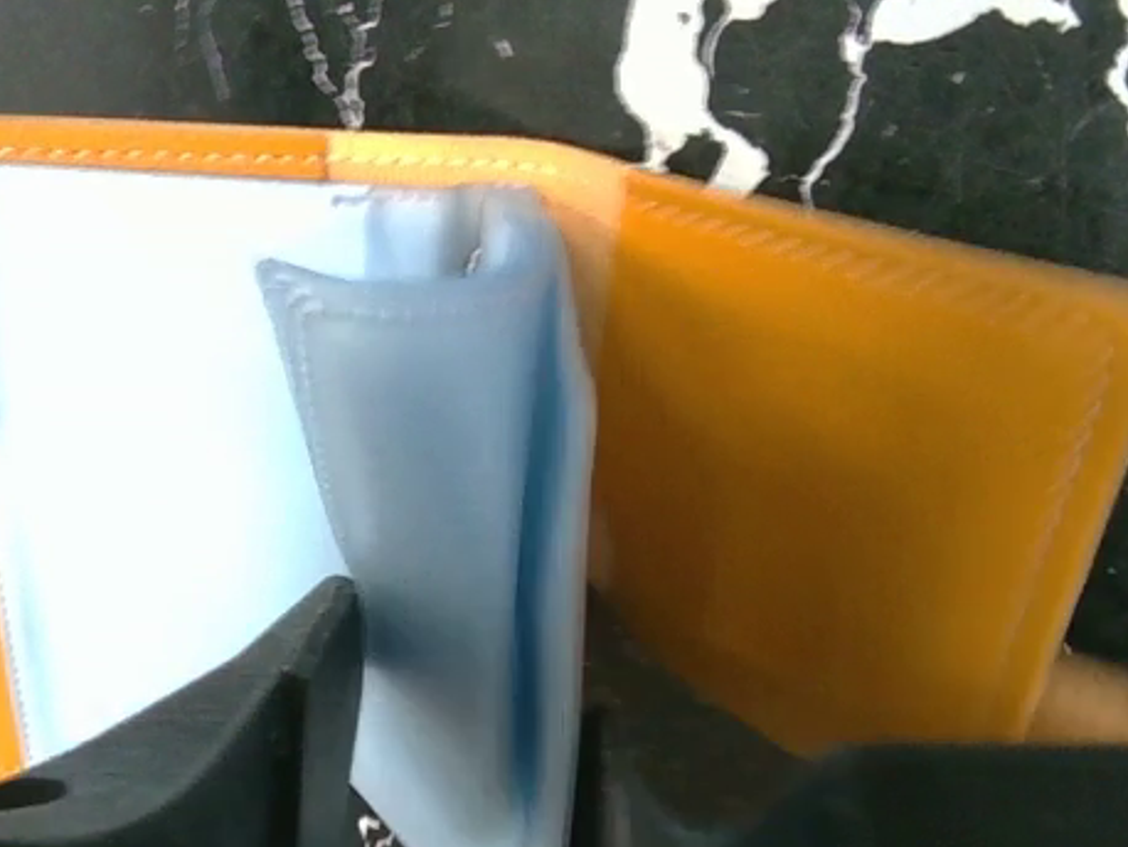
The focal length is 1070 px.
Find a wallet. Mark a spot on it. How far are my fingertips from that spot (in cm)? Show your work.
Where the fingertips would meet: at (447, 603), depth ≈ 14.9 cm
Wallet: at (476, 373), depth ≈ 11.0 cm
Ahead = object depth - fingertip depth = 11.0 - 14.9 = -3.9 cm
Right of the fingertips ≈ 0.5 cm
Down from the fingertips ≈ -2.8 cm
Distance = sqrt(ahead^2 + right^2 + down^2) = sqrt((-3.9)^2 + 0.5^2 + (-2.8)^2) = 4.8 cm
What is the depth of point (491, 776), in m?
0.136
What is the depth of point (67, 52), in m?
0.168
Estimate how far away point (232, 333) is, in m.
0.132
